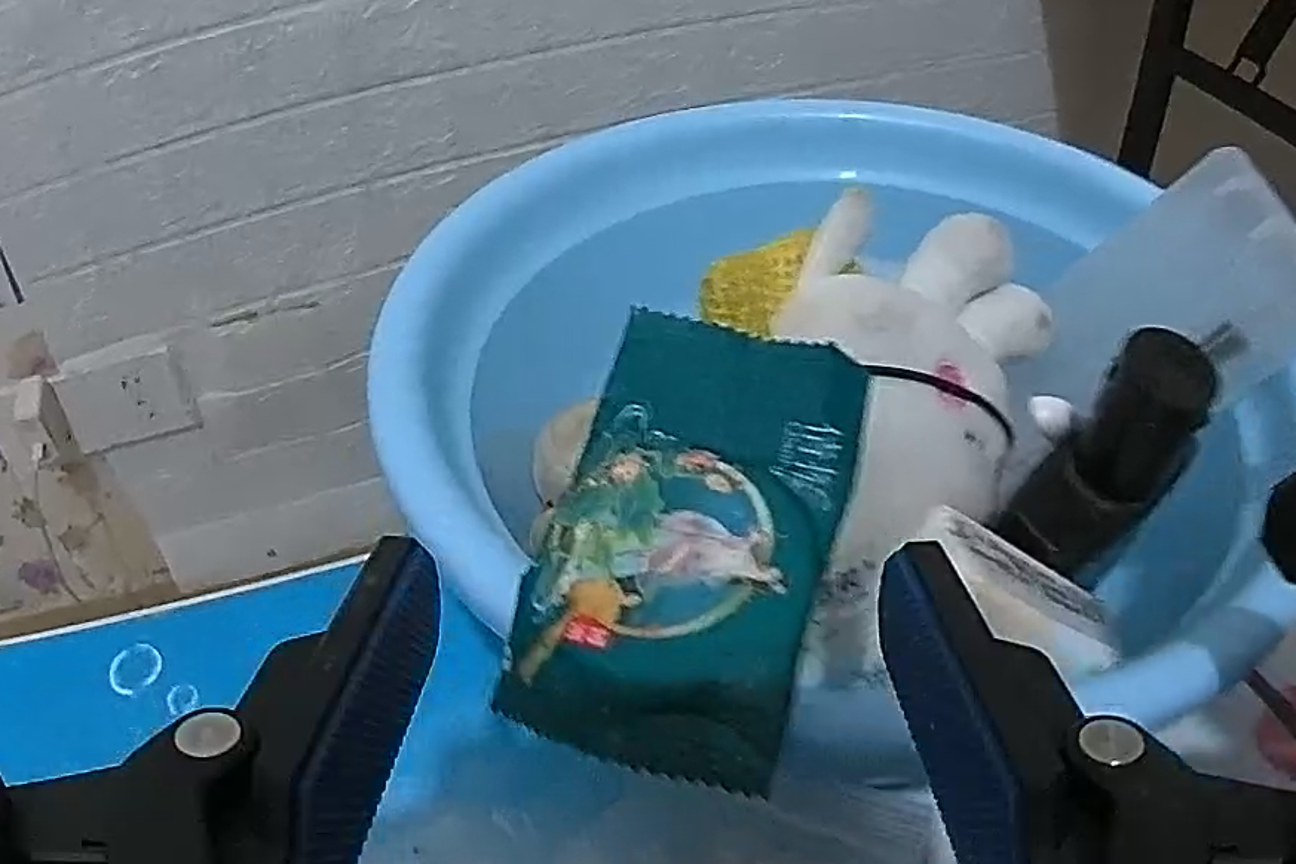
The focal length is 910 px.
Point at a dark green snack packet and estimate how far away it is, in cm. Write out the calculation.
Location: (677, 569)
Opposite edges: (554, 507), (818, 580)
Size in pixels = √((818 - 554)² + (580 - 507)²) = 274 px
True size ≈ 4.6 cm
Depth = focal length · true size / size in pixels = 910 · 4.6 / 274 = 15.3 cm
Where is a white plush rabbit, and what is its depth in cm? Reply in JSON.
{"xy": [949, 321], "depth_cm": 19.7}
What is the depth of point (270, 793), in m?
0.07
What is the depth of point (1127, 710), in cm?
12.6
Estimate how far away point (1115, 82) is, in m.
0.92
